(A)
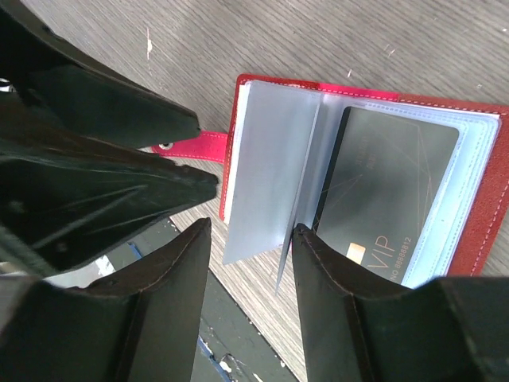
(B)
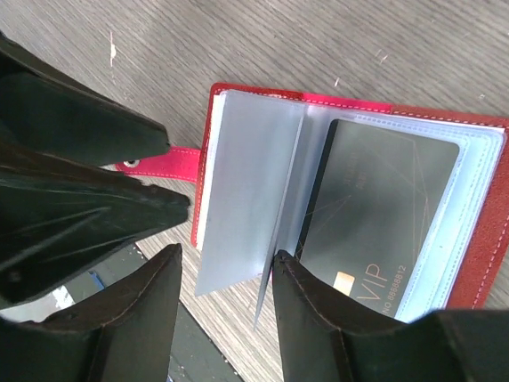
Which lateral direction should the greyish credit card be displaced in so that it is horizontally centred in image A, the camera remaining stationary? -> left
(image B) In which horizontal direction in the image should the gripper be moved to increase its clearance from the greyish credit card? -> left
